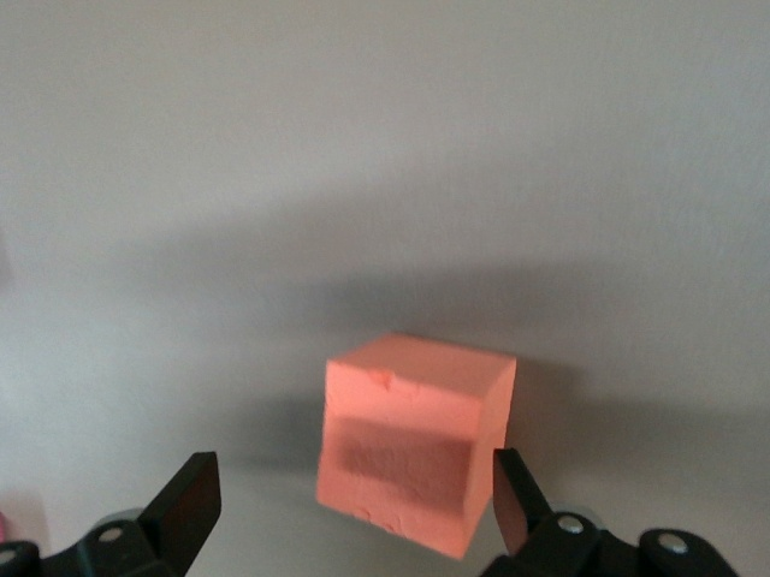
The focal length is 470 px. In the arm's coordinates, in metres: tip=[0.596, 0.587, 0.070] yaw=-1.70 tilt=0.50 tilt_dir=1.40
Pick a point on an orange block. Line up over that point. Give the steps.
Orange block: at (415, 415)
Where the gripper would land: (363, 454)
Gap right in the image ≈ 0.021 m
Gap up in the image ≈ 0.018 m
Image right, in the arm's axes = (cos(yaw), sin(yaw)) = (cos(-1.70), sin(-1.70)) = (-0.129, -0.992)
Image up, in the arm's axes = (-sin(yaw), cos(yaw)) = (0.992, -0.129)
Move = gap right × image right + gap up × image up = 0.021 × (-0.129, -0.992) + 0.018 × (0.992, -0.129) = (0.015, -0.023) m
Target = tip + move = (0.596, 0.587) + (0.015, -0.023) = (0.611, 0.564) m
Distance to move = √(0.015² + (-0.023)²) = 0.027 m
Already lined up (within 0.02 m)? 0.027 ≥ 0.02, so no
